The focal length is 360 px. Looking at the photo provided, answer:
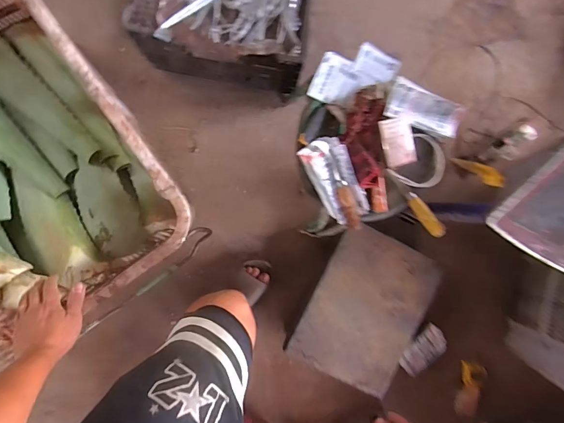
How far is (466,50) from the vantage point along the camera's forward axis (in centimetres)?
113.1

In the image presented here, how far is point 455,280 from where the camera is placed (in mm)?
1356

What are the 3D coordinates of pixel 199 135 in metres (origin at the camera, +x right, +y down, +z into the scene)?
(-0.239, -0.219, 1.058)

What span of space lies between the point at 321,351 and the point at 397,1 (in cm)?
104.1

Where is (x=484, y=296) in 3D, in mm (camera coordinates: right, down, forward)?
(677, 285, 1197)

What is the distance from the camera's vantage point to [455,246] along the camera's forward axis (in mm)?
1316

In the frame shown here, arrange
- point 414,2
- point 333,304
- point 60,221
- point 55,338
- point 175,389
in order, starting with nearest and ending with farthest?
point 175,389 < point 55,338 < point 60,221 < point 333,304 < point 414,2

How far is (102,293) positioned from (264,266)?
457mm

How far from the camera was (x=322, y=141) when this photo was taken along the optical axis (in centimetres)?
68.8

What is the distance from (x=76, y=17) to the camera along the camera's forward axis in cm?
98.6

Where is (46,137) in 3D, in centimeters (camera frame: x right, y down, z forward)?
(-51.0, -16.1, 80.2)

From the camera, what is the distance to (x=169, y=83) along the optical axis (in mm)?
1030

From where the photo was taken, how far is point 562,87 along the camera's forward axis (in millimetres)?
1099

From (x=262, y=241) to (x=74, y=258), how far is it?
1.562 ft

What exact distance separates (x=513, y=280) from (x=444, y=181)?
0.351 metres

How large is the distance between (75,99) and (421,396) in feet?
4.399

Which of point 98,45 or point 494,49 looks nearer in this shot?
point 98,45

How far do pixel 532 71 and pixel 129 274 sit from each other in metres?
1.253

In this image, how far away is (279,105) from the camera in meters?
1.041

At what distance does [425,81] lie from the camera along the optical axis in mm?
1068

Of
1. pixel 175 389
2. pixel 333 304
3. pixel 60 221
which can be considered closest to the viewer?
pixel 175 389

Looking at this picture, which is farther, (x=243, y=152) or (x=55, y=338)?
(x=243, y=152)

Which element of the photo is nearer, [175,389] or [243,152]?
[175,389]
